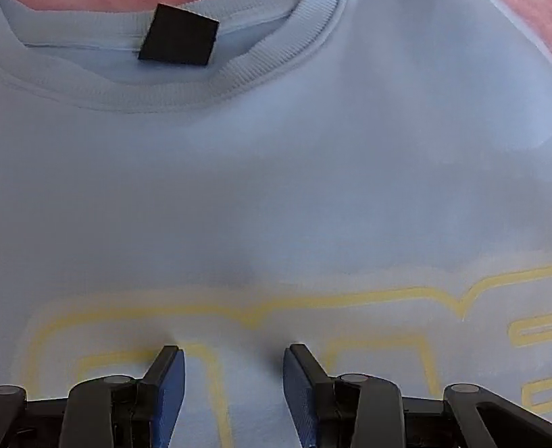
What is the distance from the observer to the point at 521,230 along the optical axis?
0.186 metres

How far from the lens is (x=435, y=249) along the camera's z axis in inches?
7.10

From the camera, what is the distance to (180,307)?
0.539ft

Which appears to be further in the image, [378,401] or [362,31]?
[362,31]

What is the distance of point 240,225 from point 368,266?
47 mm

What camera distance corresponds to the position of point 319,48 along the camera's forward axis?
0.200 m

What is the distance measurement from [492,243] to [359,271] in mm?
55

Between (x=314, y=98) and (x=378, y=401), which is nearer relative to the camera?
(x=378, y=401)

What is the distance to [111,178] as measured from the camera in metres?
0.176

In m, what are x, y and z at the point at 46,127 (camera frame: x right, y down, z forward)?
(-0.087, -0.038, 0.178)

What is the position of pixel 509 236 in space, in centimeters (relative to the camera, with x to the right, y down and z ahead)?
(9.1, 0.4, 18.4)

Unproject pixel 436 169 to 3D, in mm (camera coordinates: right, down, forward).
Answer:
(63, -21, 190)

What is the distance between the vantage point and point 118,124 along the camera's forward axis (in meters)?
0.181

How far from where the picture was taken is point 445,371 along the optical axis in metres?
0.165

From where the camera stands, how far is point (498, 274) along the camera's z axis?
17.9cm

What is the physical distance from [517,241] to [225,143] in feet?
0.389

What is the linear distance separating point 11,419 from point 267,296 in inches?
4.12

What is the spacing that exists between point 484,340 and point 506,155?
0.257ft

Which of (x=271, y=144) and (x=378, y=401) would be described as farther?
(x=271, y=144)

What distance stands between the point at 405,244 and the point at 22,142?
14.8cm

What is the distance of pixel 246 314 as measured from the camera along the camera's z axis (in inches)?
6.54
